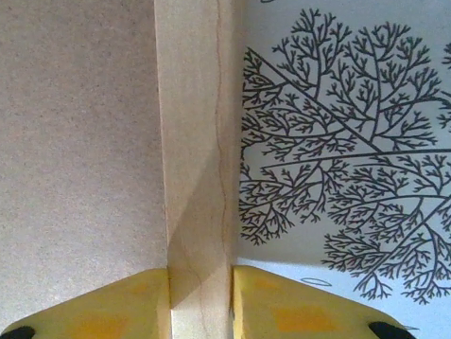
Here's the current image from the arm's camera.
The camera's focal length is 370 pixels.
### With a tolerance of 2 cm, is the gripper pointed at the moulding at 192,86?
no

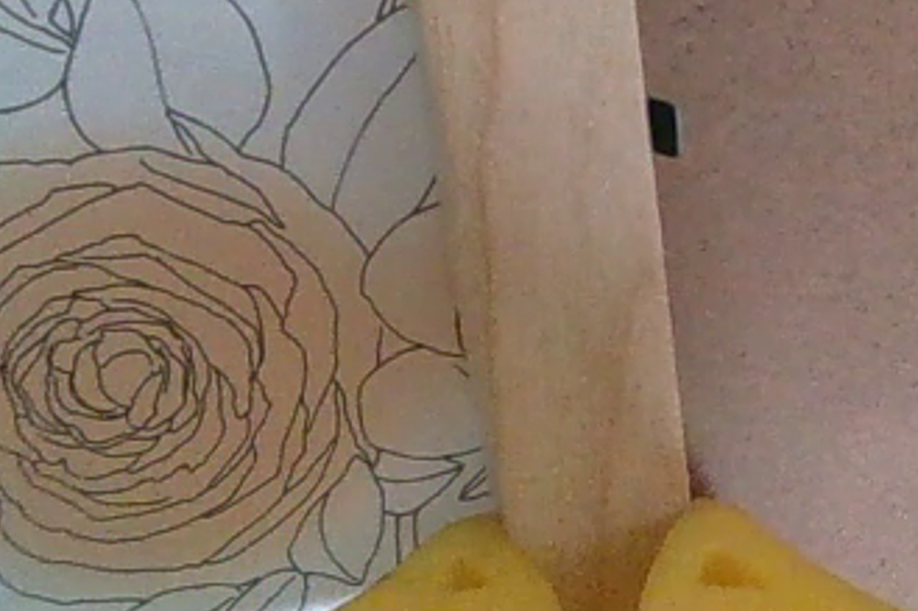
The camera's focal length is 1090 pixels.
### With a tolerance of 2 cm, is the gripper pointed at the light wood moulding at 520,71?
no

